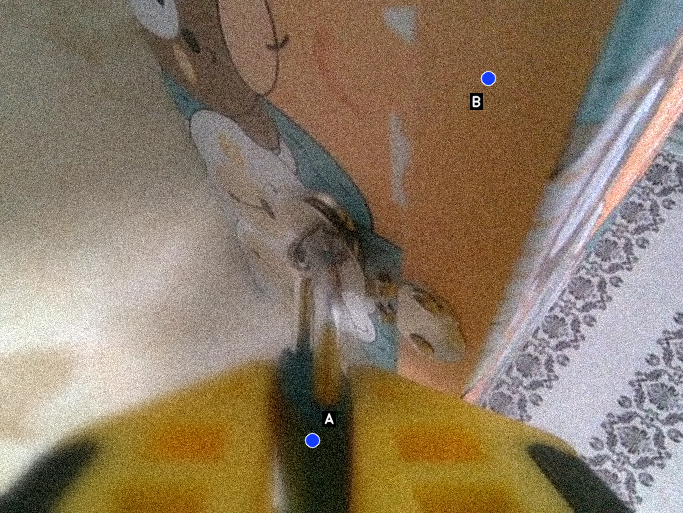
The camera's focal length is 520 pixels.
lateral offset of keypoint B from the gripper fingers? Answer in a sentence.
The horizontal offset in the image from the tool tip to keypoint B is 0.016m to the right.
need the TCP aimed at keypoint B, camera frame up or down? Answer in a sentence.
In the wrist camera image, pointing straight at keypoint B requires the gripper to move up.
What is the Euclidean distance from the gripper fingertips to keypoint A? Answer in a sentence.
The gap between the jaw tips and keypoint A is about 0.021m.
